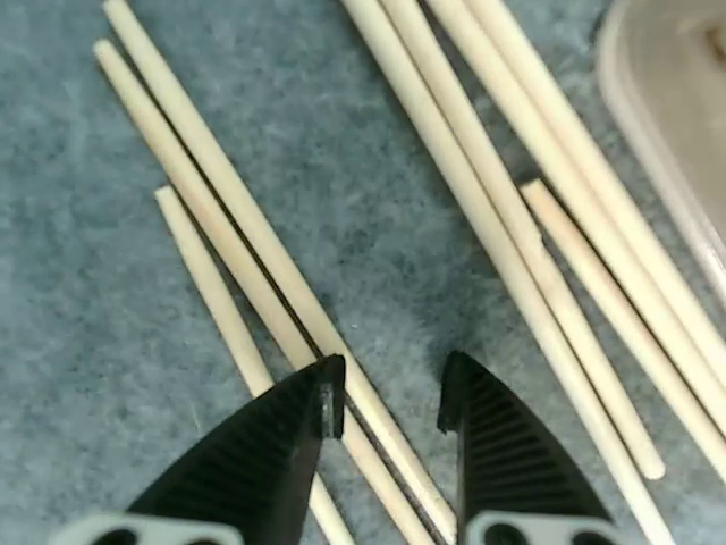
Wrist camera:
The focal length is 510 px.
- camera to the surface at (505, 367) distance pls
Answer in a sentence.
- That's 0.122 meters.
- please estimate depth for the surface at (555, 35)
Tell me briefly.
- Maybe 0.102 meters.
- What is the distance between the camera and the surface at (24, 45)? Answer in a sentence.
- The surface at (24, 45) sits about 0.102 meters away.
- Depth reading at the surface at (293, 131)? Answer in a sentence.
- Its depth is about 0.107 meters.
